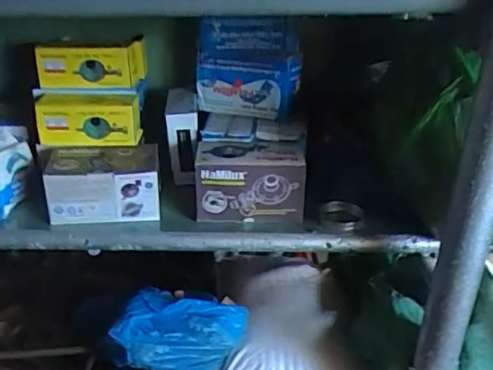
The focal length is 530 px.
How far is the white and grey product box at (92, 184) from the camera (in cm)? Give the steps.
Edges: (43, 186), (159, 181)
Real size ≈ 18.9 cm
Apparent size = √((159 - 43)² + (186 - 181)²) = 116 px
Distance from the camera = focal length · real size / apparent size = 530 · 18.9 / 116 = 86.4 cm
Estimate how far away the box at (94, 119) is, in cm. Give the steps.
Edges: (36, 119), (140, 119)
Real size ≈ 17.6 cm
Apparent size = 140 - 36 = 104 px
Distance from the camera = focal length · real size / apparent size = 530 · 17.6 / 104 = 89.7 cm
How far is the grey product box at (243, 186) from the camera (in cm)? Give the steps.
Edges: (195, 181), (305, 181)
Real size ≈ 17.8 cm
Apparent size = 305 - 195 = 110 px
Distance from the camera = focal length · real size / apparent size = 530 · 17.8 / 110 = 85.8 cm
